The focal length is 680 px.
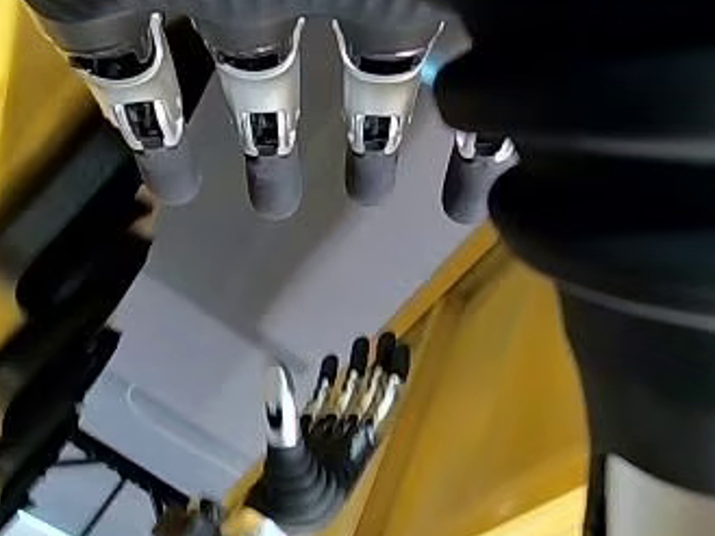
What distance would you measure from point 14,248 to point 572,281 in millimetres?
411

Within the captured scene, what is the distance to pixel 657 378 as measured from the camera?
2.48 inches

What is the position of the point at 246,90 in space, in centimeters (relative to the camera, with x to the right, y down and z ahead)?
(-2.5, -4.0, 15.9)

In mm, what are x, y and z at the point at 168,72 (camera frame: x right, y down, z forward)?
(-39, -40, 144)

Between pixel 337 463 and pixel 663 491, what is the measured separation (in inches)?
13.80

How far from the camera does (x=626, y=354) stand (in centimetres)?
6.5

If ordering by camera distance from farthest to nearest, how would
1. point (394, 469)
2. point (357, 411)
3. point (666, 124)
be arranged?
point (394, 469), point (357, 411), point (666, 124)

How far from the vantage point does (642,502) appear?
2.75 inches

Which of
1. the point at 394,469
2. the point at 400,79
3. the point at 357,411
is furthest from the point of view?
the point at 394,469

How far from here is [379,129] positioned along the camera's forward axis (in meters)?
0.175

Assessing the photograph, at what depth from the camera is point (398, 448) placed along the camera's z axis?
0.558 metres

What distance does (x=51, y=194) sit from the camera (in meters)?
0.421

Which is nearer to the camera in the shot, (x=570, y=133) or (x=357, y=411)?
(x=570, y=133)

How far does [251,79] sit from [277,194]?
0.138 feet

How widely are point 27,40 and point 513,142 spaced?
13.40 inches

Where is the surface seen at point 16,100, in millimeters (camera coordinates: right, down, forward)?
(-181, -88, 363)

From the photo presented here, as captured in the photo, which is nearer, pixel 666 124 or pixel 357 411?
pixel 666 124

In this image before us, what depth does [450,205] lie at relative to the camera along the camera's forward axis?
18.0cm

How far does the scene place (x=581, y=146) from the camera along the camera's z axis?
0.060 meters

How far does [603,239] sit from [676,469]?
0.078ft

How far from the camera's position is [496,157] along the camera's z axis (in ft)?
0.520
